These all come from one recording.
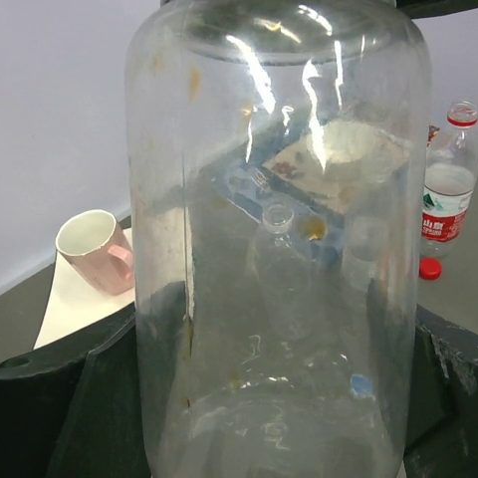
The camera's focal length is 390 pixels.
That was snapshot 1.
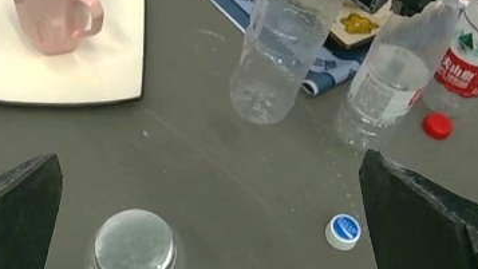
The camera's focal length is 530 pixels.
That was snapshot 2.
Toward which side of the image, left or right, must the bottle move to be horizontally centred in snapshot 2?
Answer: left
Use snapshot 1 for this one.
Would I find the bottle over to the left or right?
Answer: right
